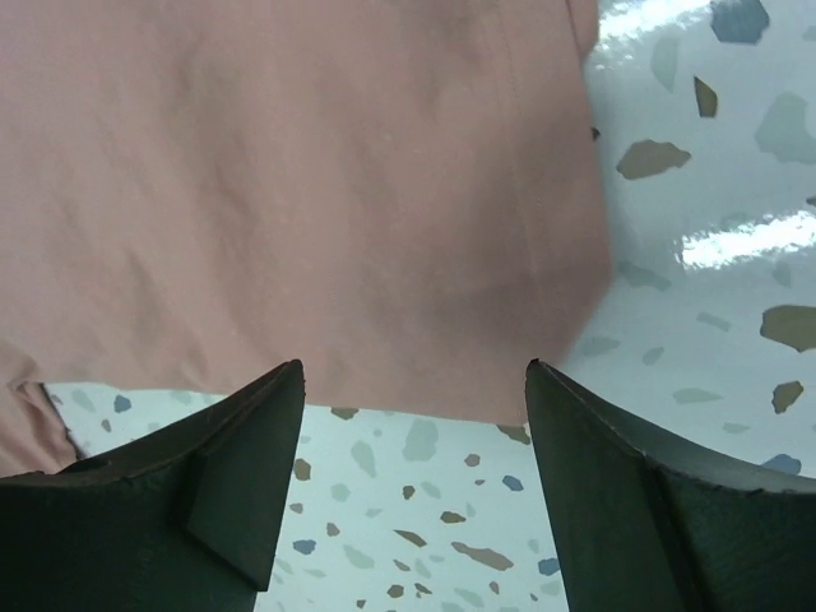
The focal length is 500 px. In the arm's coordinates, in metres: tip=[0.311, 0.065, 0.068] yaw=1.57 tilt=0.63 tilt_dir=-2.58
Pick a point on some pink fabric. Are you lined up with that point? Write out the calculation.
Pink fabric: pixel (349, 188)
Spot straight below the gripper: (470, 308)
Gap right in the picture: about -0.051 m
Gap up in the picture: about 0.046 m
Picture right, in the arm's axes = (cos(yaw), sin(yaw)) = (cos(1.57), sin(1.57)) = (0.001, 1.000)
Picture up, in the arm's axes = (-sin(yaw), cos(yaw)) = (-1.000, 0.001)
Move = gap right * picture right + gap up * picture up = -0.051 * (0.001, 1.000) + 0.046 * (-1.000, 0.001) = (-0.046, -0.051) m
New position = tip + move = (0.311, 0.065) + (-0.046, -0.051) = (0.265, 0.014) m
Length of the move = sqrt((-0.046)^2 + (-0.051)^2) = 0.069 m
Lined up (within 0.02 m)? 0.069 >= 0.02, so no
